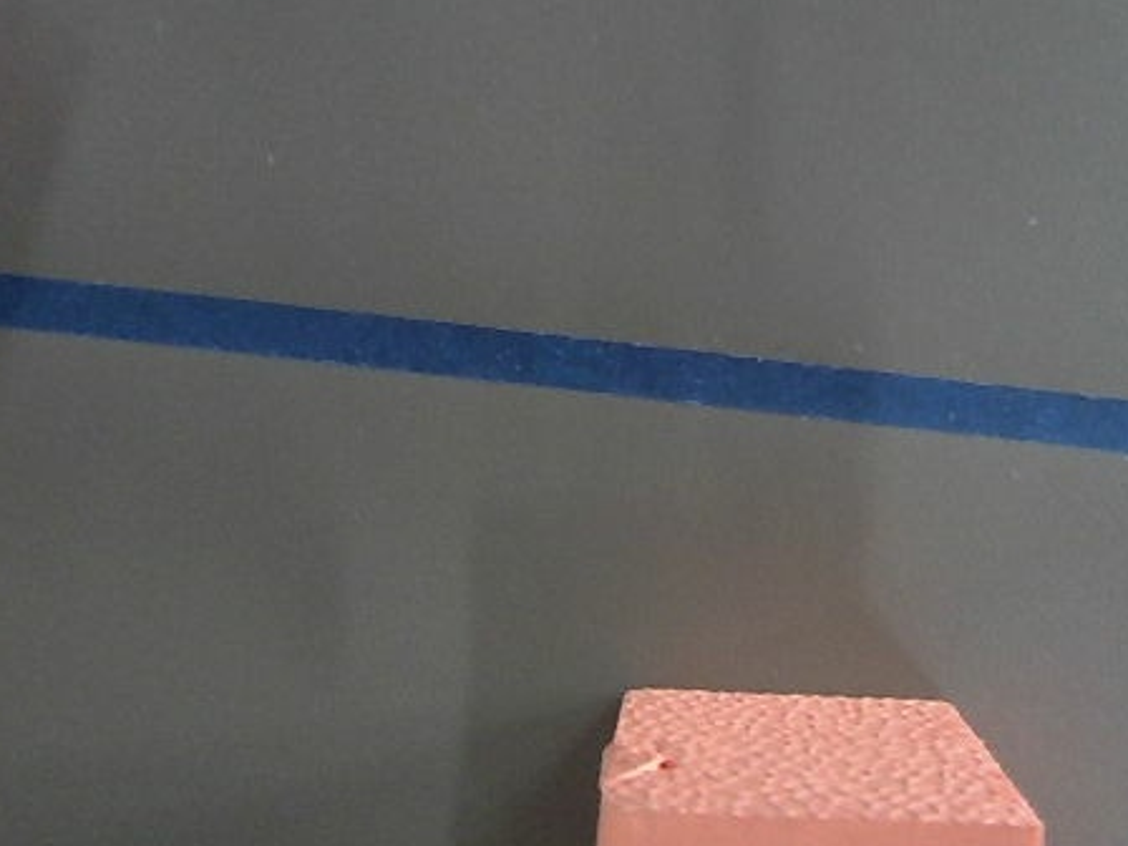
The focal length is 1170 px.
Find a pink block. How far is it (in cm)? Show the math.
Position in the image: (779, 829)
Opposite edges: (600, 828), (1041, 828)
Span in the image = 1041 - 600 = 441 px
Real span ≈ 5.7 cm
Depth = focal length × real span / span in the image = 1170 × 5.7 / 441 = 15.1 cm
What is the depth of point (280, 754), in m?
0.207
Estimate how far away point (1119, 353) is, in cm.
21.3
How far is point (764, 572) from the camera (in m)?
0.210
